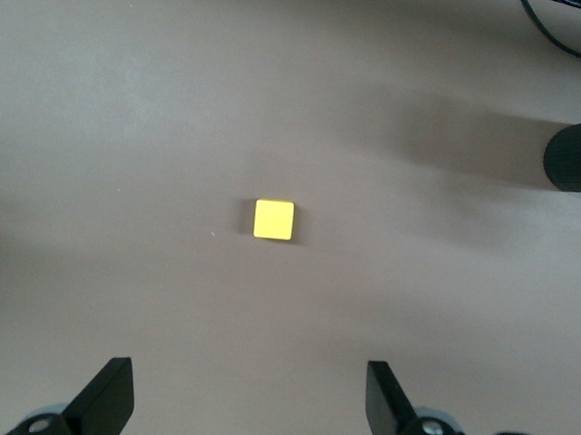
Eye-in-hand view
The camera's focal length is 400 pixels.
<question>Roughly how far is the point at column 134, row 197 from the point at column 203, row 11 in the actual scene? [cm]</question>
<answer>27.8 centimetres</answer>
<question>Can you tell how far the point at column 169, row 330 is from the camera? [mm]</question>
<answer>585 millimetres</answer>
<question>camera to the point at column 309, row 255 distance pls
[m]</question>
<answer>0.580 metres</answer>
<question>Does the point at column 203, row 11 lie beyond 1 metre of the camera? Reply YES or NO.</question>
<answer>NO</answer>
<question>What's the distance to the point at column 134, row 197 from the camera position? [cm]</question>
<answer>56.9 centimetres</answer>
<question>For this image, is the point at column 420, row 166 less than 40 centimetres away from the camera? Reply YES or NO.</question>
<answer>NO</answer>
